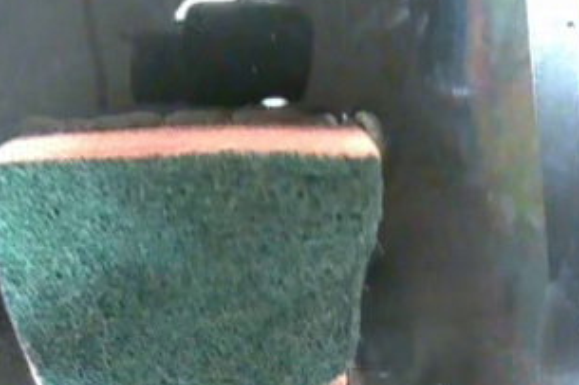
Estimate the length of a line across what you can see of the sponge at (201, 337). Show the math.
Real size ≈ 4.9 cm
Edges: (18, 337), (357, 337)
Size in the image = 357 - 18 = 339 px
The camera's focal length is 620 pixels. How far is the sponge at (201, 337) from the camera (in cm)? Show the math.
Depth = focal length * real size / size in the image = 620 * 4.9 / 339 = 9.0 cm
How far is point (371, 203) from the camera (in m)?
0.082
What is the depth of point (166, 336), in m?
0.086
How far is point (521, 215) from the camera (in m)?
0.111
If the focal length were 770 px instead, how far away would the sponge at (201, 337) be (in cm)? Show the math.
Depth = focal length * real size / size in the image = 770 * 4.9 / 339 = 11.1 cm
